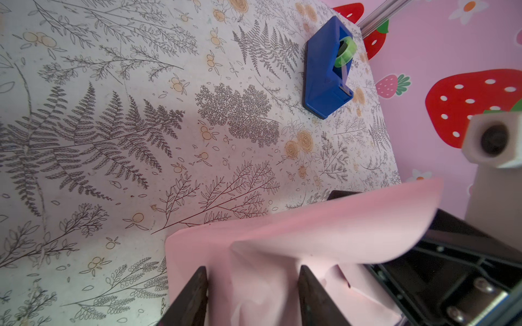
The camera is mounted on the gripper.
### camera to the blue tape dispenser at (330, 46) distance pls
Around 31.7 centimetres.

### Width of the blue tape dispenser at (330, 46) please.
Around 7.9 centimetres.

